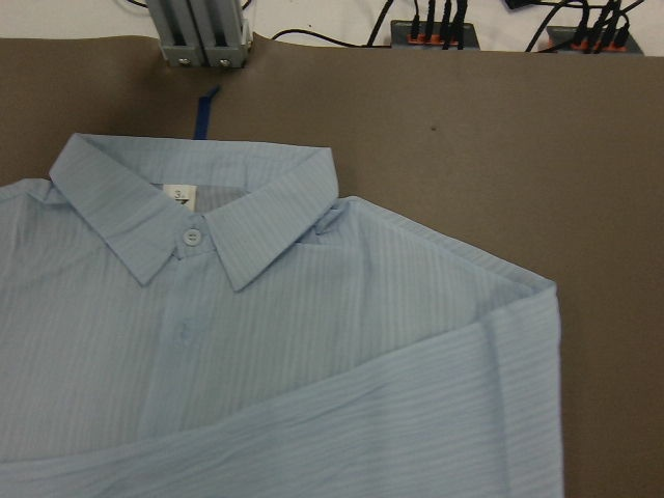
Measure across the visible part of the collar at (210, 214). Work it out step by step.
Physical size ≈ 18.1 cm
Edges: (74, 208), (318, 219)
Size in the image = sqrt((318 - 74)^2 + (219 - 208)^2) = 244 px
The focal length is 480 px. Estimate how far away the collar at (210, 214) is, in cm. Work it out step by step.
Distance from the camera = focal length * physical size / size in the image = 480 * 18.1 / 244 = 35.6 cm
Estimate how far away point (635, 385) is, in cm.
32.0
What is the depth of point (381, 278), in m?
0.343
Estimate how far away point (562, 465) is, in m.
0.301
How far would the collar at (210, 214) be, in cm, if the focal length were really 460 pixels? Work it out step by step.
Distance from the camera = focal length * physical size / size in the image = 460 * 18.1 / 244 = 34.1 cm
